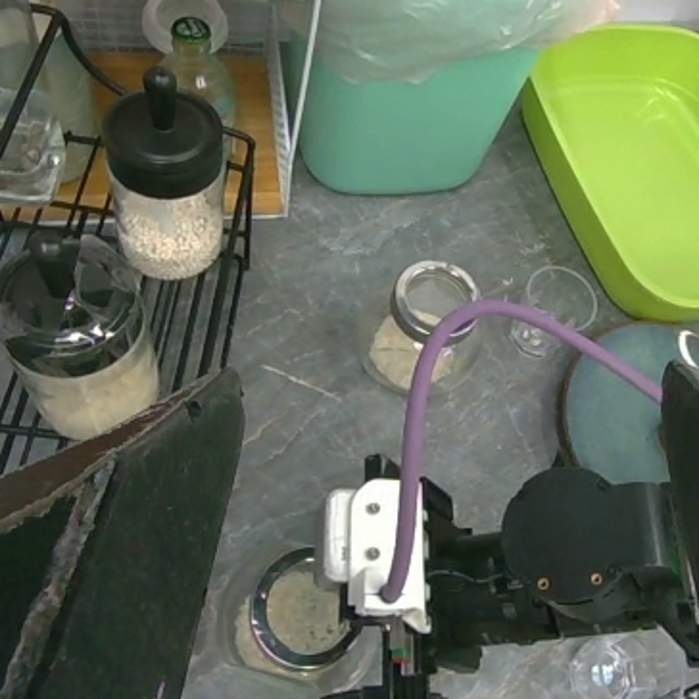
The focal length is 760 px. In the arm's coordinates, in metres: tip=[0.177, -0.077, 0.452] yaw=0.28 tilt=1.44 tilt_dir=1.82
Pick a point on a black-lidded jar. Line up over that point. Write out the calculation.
Black-lidded jar: at (162, 133)
Where the gripper would land: (295, 652)
Gap right in the image ≈ -0.112 m
Gap up in the image ≈ 0.217 m
Image right, in the arm's axes = (cos(yaw), sin(yaw)) = (cos(0.28), sin(0.28)) = (0.961, 0.276)
Image up, in the arm's axes = (-sin(yaw), cos(yaw)) = (-0.276, 0.961)
Move = gap right × image right + gap up × image up = -0.112 × (0.961, 0.276) + 0.217 × (-0.276, 0.961) = (-0.168, 0.178) m
Target = tip + move = (0.177, -0.077) + (-0.168, 0.178) = (0.009, 0.101) m
Length of the move = √((-0.168)² + 0.178²) = 0.245 m
Already lined up (within 0.02 m)? 0.245 ≥ 0.02, so no
